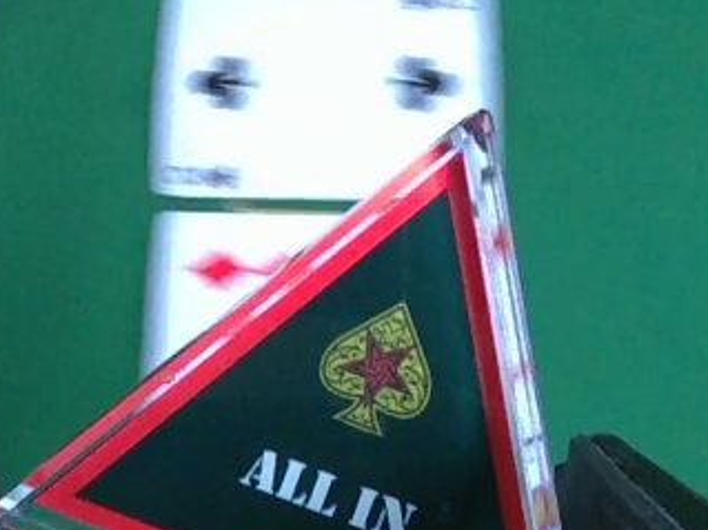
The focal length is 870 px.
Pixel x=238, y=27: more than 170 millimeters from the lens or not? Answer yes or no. Yes.
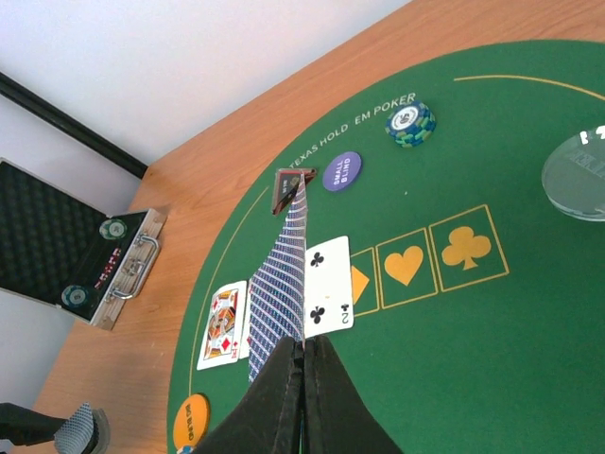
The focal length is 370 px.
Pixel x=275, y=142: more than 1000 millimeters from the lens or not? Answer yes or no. No.
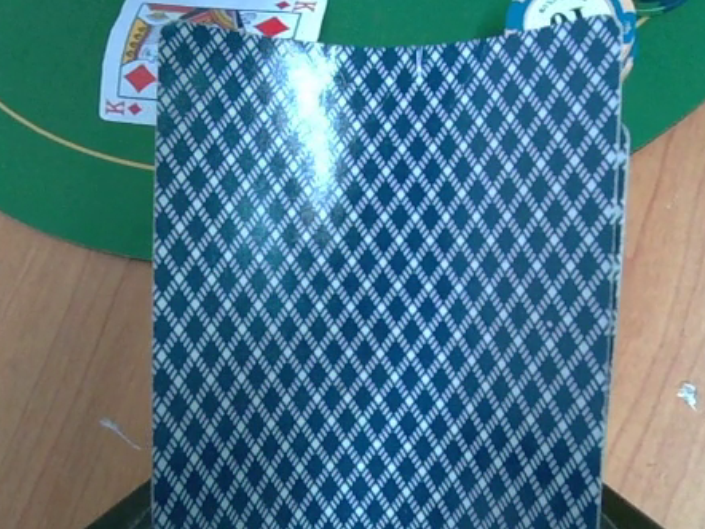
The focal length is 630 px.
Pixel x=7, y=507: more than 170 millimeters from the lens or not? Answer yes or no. Yes.
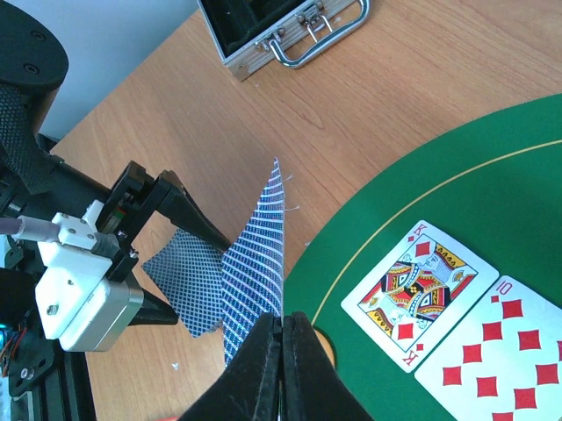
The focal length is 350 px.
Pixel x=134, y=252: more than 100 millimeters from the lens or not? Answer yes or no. Yes.
